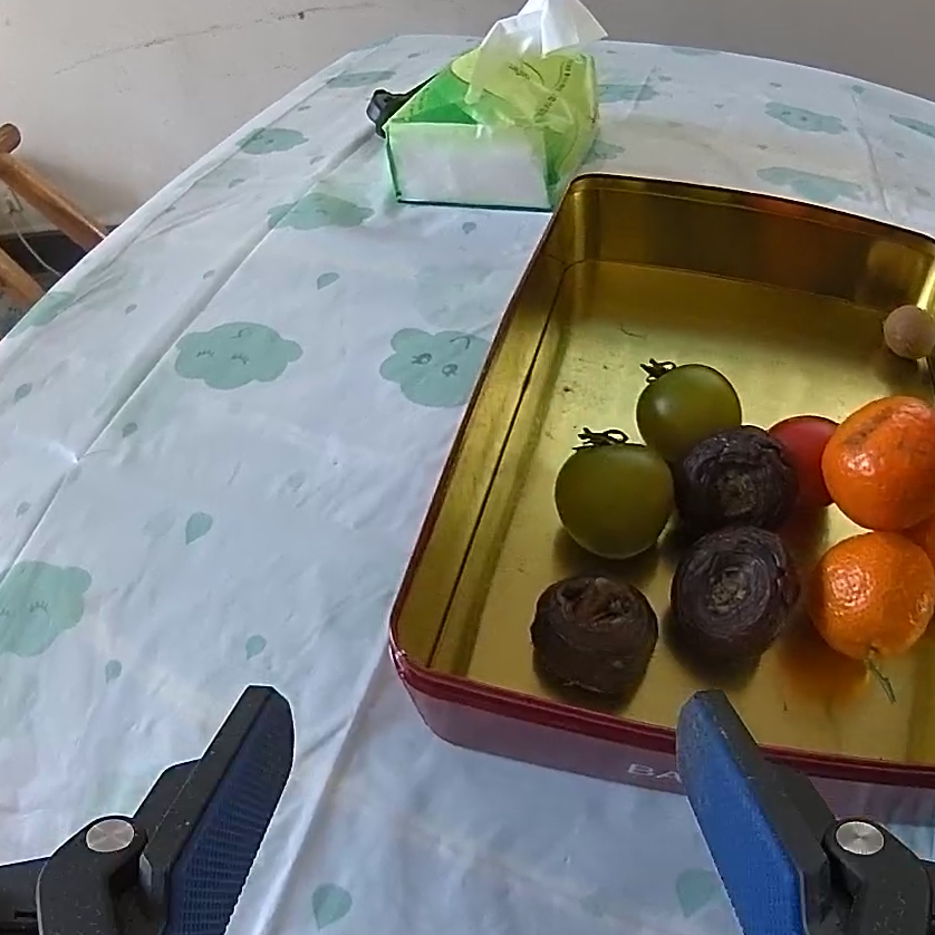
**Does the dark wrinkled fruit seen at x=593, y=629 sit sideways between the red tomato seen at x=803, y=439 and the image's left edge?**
yes

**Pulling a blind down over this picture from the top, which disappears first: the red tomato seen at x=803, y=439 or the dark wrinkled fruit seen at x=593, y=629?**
the red tomato

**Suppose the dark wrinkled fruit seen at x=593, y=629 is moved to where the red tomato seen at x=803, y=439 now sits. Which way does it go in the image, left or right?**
right

